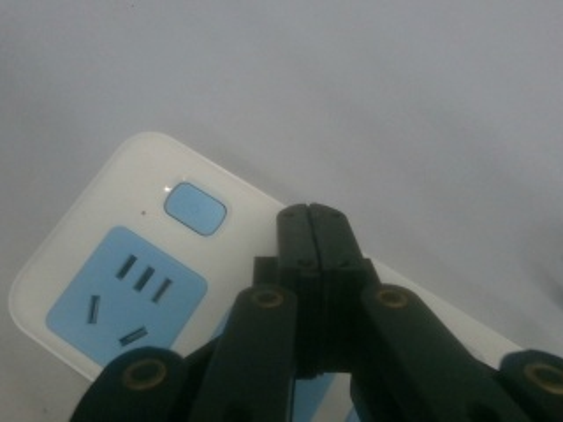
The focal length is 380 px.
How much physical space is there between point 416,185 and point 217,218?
0.082m

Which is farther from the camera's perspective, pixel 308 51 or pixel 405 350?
pixel 308 51

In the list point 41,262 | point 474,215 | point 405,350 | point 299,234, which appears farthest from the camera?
point 474,215

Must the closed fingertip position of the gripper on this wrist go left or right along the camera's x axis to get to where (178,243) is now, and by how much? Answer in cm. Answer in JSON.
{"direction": "left", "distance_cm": 3.7}

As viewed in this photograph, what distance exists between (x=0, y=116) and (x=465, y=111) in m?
0.189

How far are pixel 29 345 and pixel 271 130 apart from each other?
117mm

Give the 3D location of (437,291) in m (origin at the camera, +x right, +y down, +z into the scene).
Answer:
(0.057, 0.030, 0.142)

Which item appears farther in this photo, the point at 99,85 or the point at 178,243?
the point at 99,85

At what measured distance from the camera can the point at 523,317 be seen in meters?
0.141

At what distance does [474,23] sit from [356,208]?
10.4 cm

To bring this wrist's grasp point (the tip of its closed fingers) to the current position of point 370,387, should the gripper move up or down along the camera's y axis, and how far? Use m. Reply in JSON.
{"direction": "down", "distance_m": 0.025}

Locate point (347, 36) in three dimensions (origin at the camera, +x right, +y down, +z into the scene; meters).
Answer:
(0.029, -0.076, 0.167)

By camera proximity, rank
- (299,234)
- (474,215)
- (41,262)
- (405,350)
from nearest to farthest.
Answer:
(405,350), (299,234), (41,262), (474,215)

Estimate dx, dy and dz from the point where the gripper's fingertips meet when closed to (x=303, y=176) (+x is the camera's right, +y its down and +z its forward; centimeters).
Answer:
(0.2, -2.0, 3.7)

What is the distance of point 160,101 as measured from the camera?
154mm

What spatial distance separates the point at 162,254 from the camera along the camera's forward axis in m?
0.110

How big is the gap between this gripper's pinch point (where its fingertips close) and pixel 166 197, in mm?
43

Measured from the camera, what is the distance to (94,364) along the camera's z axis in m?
0.102

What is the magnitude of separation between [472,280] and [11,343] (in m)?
0.166

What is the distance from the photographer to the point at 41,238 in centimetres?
13.8

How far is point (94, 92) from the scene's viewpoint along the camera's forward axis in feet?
0.504

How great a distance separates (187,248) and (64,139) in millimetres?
79

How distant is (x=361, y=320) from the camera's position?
7.1cm

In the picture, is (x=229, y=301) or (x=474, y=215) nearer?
(x=229, y=301)

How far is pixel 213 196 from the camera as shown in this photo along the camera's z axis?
0.381ft

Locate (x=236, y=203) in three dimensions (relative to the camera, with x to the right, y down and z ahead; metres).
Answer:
(-0.014, -0.002, 0.116)

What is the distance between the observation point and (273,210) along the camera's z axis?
4.56 inches
